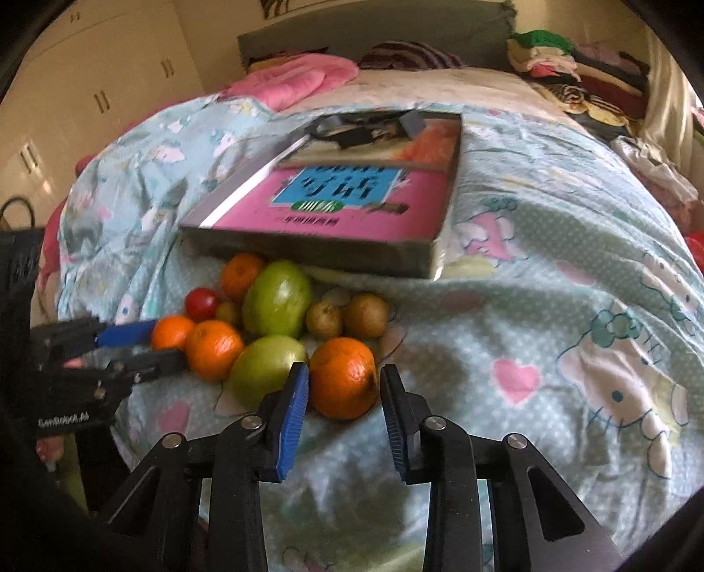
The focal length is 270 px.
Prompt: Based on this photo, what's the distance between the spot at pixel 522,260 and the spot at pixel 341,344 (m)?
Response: 0.140 m.

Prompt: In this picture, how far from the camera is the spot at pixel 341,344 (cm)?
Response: 12.7 cm.

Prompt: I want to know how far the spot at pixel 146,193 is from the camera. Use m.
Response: 0.326 m.

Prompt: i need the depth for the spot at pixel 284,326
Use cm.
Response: 15.5 cm.

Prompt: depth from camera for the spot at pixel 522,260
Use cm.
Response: 16.2 cm.

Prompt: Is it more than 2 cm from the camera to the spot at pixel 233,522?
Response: Yes.

